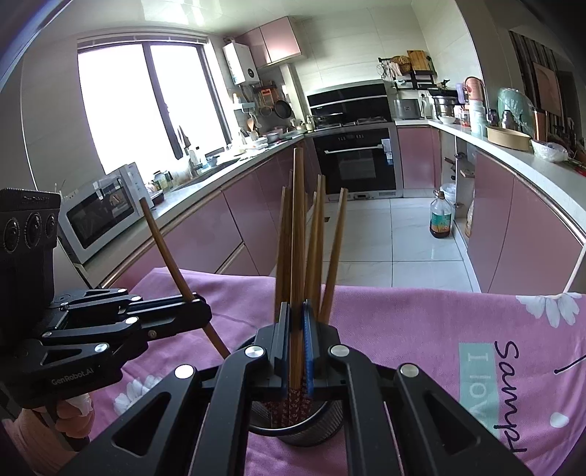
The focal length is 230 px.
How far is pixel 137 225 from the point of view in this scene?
0.71 metres

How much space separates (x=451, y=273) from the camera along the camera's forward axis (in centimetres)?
110.6

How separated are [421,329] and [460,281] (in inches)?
45.64

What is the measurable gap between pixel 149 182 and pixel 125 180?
0.55 metres

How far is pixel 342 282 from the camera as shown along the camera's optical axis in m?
1.34

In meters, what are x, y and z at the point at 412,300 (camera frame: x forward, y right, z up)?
(0.247, 0.146, -0.058)

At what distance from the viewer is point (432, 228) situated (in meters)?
1.40

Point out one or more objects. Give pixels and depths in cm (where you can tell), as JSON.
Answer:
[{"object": "slanted chopstick", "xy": [165, 248]}, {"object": "black mesh cup", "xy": [322, 421]}, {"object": "oil bottle", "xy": [441, 216], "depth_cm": 129.8}]

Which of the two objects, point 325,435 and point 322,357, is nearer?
point 322,357

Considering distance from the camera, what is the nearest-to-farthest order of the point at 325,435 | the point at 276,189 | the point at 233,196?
the point at 325,435 < the point at 233,196 < the point at 276,189

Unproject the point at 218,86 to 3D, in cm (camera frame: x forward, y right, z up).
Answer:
(168.6, -75.0, 165.5)

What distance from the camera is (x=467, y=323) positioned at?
0.20 meters

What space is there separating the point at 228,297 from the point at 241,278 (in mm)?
39

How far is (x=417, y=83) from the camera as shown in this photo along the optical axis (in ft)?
5.24

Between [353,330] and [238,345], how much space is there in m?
0.15

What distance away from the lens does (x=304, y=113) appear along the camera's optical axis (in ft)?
7.38

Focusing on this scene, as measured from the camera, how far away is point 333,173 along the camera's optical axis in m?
2.12

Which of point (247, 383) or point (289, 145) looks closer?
point (247, 383)
